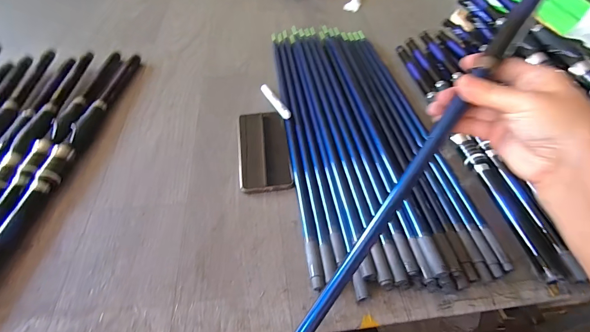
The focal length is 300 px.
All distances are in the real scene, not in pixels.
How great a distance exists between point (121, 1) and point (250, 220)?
0.830 meters

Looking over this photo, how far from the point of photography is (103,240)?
37.5 centimetres

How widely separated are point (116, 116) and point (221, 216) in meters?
0.293

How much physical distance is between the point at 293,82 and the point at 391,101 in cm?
18.9

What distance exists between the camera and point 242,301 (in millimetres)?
329

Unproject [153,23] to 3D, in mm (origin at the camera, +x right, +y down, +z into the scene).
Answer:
(-363, -364, 773)

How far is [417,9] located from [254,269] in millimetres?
831

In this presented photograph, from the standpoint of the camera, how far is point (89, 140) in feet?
1.581

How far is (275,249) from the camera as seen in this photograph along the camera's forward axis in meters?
0.371

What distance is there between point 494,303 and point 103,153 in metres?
0.566

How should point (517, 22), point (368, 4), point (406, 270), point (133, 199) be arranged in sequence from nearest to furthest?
point (517, 22)
point (406, 270)
point (133, 199)
point (368, 4)

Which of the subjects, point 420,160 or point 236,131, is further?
point 236,131

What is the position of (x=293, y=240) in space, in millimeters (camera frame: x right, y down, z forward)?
(-2, 94, 378)

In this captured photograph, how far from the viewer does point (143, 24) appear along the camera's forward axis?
76.9 centimetres

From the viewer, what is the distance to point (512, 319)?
1054 millimetres

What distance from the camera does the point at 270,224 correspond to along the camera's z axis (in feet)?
1.287

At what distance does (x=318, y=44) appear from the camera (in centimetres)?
67.0

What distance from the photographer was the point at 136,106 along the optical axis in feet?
1.812

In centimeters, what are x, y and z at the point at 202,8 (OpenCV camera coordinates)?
(-26.2, -44.6, 85.4)

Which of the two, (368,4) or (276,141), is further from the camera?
(368,4)

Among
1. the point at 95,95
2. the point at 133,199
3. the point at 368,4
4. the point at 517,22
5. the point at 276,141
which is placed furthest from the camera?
the point at 368,4

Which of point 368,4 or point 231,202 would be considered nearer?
point 231,202

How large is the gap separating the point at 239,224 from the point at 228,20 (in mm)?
623
